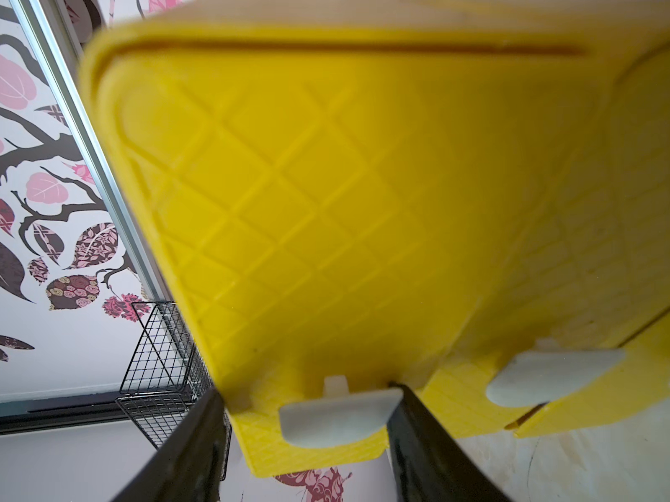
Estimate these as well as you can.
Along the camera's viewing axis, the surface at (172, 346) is 52.9 cm out.
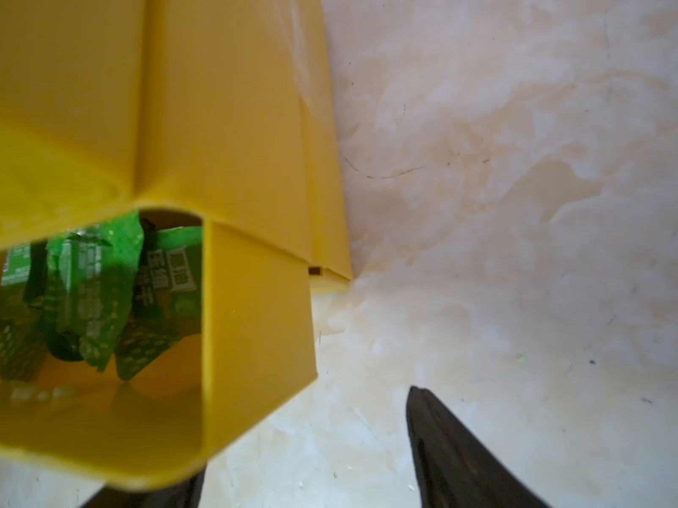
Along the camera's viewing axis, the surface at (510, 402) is 15.7 cm out.
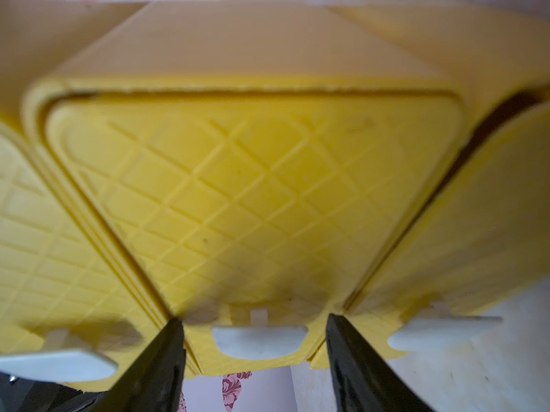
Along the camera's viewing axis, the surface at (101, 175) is 4.2 cm out.
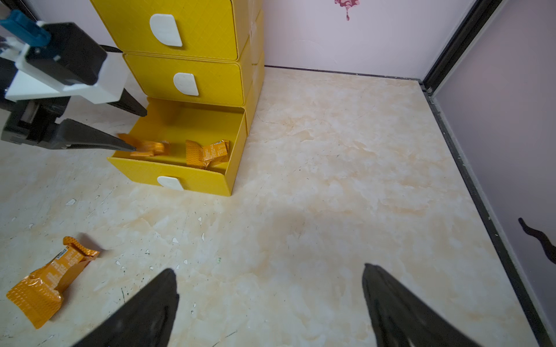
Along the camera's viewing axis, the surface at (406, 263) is 28.3 cm out.
